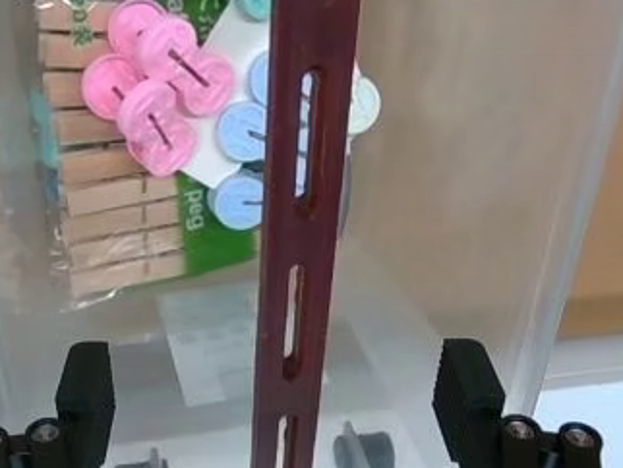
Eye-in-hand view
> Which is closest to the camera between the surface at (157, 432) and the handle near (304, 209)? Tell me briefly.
The handle near (304, 209) is closer to the camera.
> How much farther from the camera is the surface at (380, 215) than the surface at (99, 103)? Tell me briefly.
The surface at (380, 215) is 10.3 cm farther back.
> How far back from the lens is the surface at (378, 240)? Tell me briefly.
Maybe 39.3 cm.
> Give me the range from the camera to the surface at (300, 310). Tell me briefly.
The depth is 20.2 cm.
